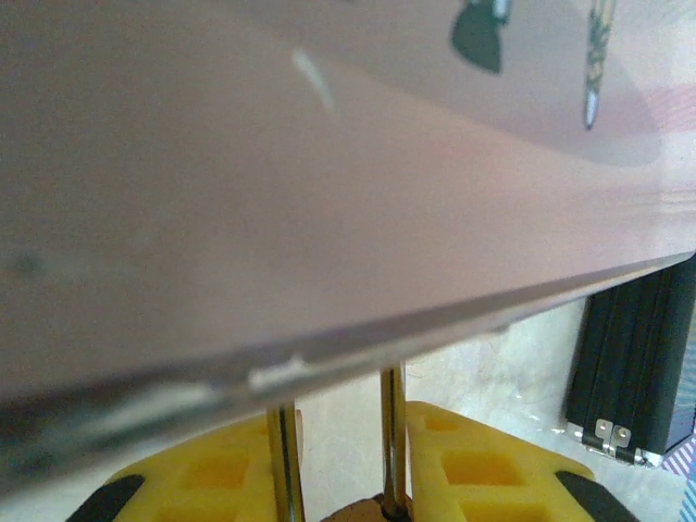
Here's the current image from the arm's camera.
Let me know whether the surface at [633, 485] is farther from the camera than 390 millimeters.
Yes

is the surface at [629, 306] closer than 200 millimeters to the camera
No

Work out how far the surface at [527, 458] is from the camera's viewpoint.
66 millimeters

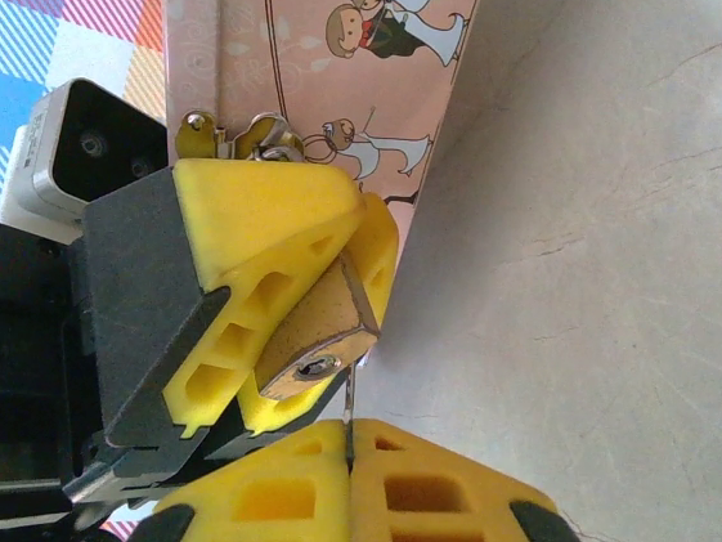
Let me know whether the surface at [502, 0] is farther from the camera than 400 millimeters.
No

is the surface at [309, 255] closer than 200 millimeters to the camera
Yes

Work out how far the surface at [128, 428] is from the camera's viewpoint.
97 millimeters

